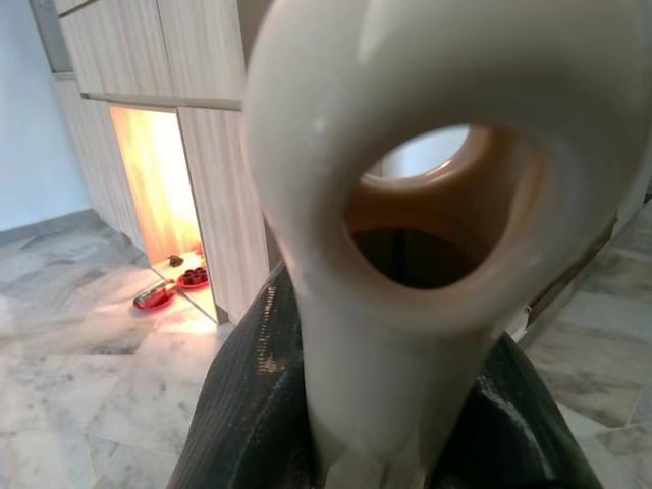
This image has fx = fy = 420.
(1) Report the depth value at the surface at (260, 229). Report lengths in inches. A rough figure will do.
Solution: ~40 inches
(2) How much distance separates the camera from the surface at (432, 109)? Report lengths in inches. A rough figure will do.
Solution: ~2 inches
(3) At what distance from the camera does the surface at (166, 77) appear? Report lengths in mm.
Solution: ~1122 millimetres
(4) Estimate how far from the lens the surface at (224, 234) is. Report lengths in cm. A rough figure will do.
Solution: ~117 centimetres
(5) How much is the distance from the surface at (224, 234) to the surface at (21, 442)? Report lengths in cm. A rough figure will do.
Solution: ~72 centimetres
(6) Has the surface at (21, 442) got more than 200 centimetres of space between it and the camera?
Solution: nope
